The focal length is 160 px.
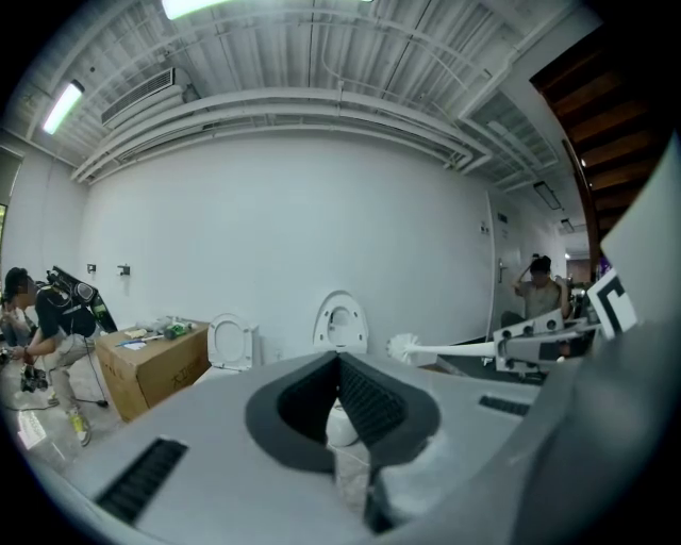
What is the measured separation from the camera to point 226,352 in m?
0.973

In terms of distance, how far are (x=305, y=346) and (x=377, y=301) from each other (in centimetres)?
74.5

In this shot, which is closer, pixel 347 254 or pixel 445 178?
pixel 347 254

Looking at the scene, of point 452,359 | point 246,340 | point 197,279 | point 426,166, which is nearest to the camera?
point 246,340

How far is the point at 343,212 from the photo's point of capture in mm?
1389

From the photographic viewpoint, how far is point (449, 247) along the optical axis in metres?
1.581

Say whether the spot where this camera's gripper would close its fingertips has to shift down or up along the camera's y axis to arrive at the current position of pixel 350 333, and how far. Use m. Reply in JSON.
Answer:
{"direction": "down", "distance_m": 0.440}

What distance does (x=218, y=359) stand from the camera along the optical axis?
37.17 inches

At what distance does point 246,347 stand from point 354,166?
6.037ft

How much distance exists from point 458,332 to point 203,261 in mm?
2756

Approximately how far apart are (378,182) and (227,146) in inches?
64.36

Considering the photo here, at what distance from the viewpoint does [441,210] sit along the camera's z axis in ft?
5.191

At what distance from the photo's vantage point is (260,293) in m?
1.258

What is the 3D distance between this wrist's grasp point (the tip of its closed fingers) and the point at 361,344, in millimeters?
1156

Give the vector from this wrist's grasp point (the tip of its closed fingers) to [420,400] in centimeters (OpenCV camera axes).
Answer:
(2.4, -0.3, -6.1)

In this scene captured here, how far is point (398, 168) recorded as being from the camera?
1510mm

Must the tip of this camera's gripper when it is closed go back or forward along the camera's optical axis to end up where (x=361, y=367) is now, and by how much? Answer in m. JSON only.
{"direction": "back", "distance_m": 0.026}

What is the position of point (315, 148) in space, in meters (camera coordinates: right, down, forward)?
(-0.238, -1.242, 1.365)

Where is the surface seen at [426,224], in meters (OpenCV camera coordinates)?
(0.913, -0.510, 1.533)

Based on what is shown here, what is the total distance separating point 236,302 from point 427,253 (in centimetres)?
185.4

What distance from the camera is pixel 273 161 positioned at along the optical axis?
1297mm

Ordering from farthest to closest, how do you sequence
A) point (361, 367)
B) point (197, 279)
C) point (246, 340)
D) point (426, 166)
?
point (426, 166)
point (197, 279)
point (246, 340)
point (361, 367)

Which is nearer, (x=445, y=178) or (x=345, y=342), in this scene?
(x=345, y=342)

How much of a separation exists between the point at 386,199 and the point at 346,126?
2.792 ft

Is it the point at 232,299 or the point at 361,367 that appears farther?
the point at 232,299

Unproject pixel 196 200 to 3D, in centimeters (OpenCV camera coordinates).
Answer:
(-137.2, -69.0, 116.1)

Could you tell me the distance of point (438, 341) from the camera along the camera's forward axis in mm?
1529
